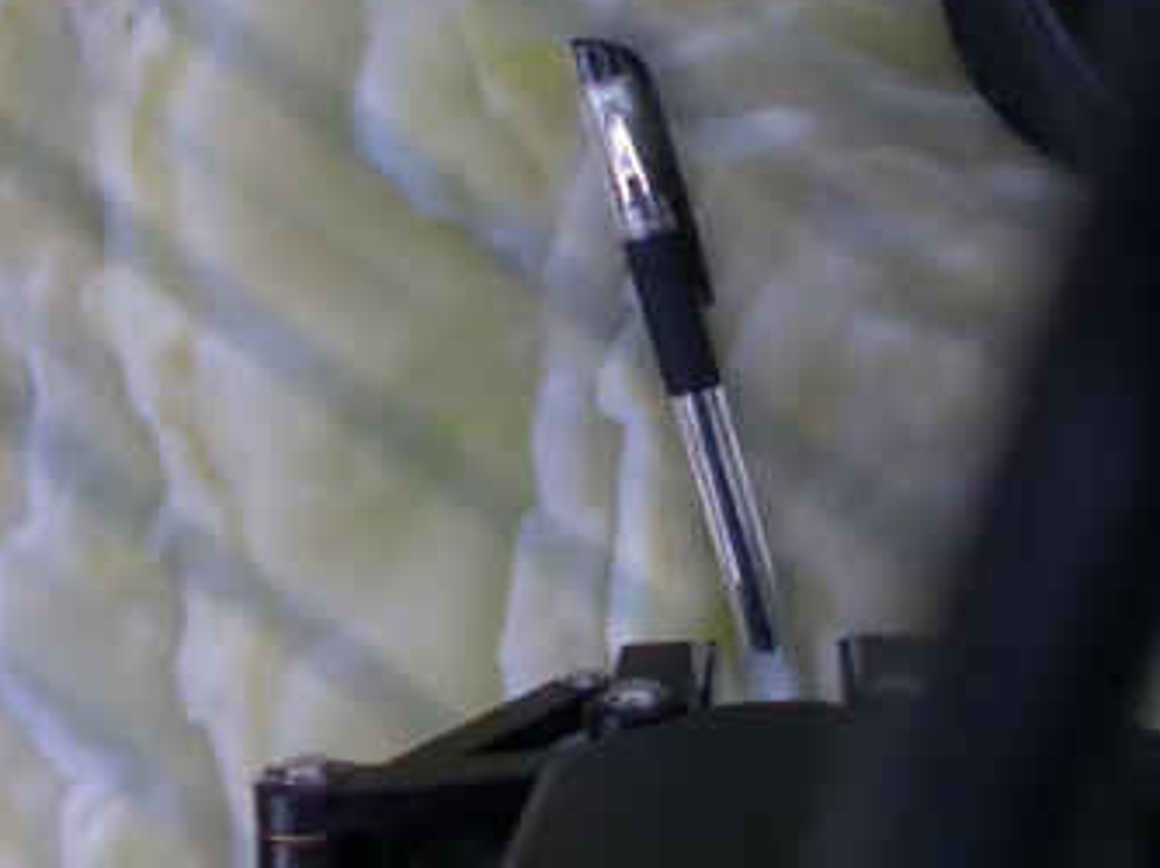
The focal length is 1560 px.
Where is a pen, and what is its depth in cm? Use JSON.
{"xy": [619, 102], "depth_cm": 27.9}
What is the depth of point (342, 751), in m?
0.288
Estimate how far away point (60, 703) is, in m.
0.288
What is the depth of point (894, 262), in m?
0.283
